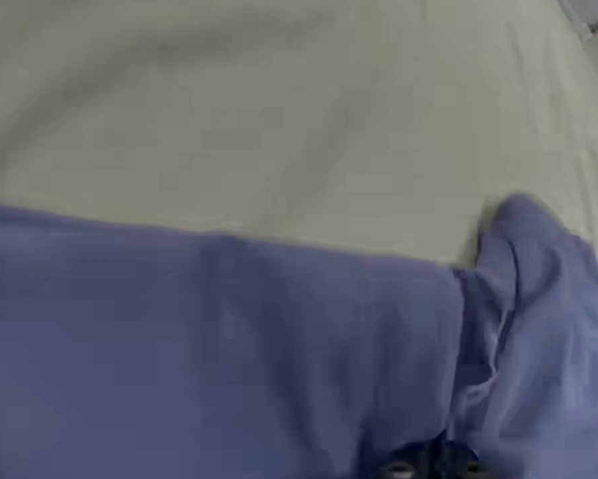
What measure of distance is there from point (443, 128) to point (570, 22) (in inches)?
31.41

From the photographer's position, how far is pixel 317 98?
0.464 ft

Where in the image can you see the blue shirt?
[105, 389]

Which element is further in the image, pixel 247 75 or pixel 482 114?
pixel 482 114

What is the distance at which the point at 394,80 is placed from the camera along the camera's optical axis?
17.0cm

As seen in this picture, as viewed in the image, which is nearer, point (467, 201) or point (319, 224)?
point (319, 224)

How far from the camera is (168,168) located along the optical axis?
0.11 m

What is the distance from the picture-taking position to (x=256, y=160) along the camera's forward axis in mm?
119

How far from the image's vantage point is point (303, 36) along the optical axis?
14.9 centimetres

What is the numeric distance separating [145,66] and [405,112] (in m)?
0.11

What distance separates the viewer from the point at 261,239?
0.11 metres

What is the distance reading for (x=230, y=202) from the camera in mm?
111

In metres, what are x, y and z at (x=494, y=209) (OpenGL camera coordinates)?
(0.098, 0.017, -0.175)

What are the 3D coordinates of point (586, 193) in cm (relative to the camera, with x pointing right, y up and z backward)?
(25.2, 4.9, -27.2)

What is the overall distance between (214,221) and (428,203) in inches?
3.52

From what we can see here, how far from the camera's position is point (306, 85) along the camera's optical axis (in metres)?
0.14

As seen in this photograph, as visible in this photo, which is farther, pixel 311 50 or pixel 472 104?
pixel 472 104

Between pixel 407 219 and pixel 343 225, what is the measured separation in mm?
31
